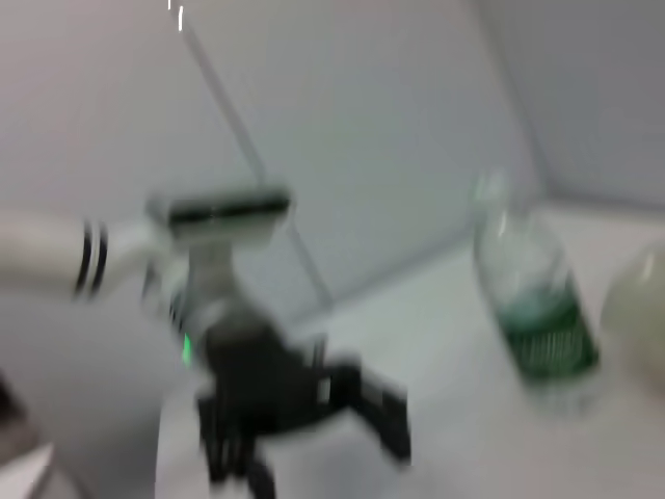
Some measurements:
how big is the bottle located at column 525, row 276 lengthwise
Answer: Approximately 16.8cm
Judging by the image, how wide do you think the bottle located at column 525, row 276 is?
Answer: Approximately 5.6cm
